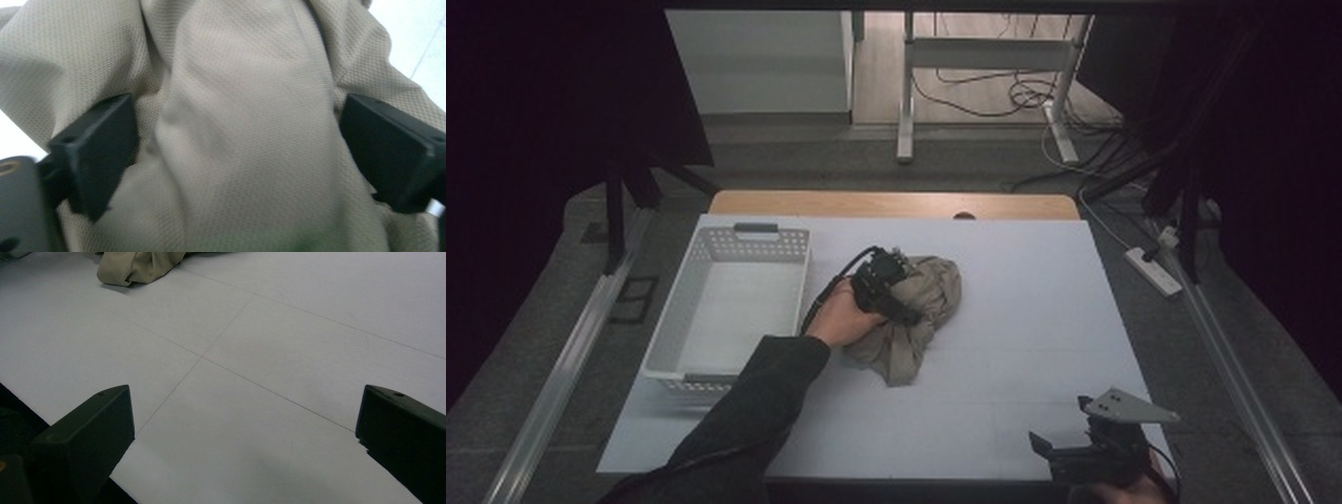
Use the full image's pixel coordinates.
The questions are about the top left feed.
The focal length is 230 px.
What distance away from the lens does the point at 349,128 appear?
0.083 meters

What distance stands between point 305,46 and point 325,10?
2.3cm

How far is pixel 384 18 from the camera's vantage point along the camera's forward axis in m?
0.141

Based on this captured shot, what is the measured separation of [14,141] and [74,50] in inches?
3.19

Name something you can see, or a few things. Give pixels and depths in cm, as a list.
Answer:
- beige cloth [241, 104]: 5.4 cm

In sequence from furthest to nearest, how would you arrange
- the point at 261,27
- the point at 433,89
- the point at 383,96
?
the point at 433,89 > the point at 383,96 > the point at 261,27

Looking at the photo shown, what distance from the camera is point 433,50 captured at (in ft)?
0.459

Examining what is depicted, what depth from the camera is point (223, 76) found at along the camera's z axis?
0.057 metres

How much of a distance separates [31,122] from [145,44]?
44 millimetres

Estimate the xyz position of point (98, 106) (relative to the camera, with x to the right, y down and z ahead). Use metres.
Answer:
(-0.039, -0.006, 0.071)

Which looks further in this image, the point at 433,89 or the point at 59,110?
the point at 433,89

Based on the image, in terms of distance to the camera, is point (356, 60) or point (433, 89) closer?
point (356, 60)

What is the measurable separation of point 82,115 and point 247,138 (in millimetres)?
51

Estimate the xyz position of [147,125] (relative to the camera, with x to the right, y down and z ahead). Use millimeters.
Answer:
(-27, 0, 84)

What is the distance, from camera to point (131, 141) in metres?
0.079

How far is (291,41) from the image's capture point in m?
0.060

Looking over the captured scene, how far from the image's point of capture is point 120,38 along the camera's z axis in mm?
70

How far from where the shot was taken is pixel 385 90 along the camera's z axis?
0.080m
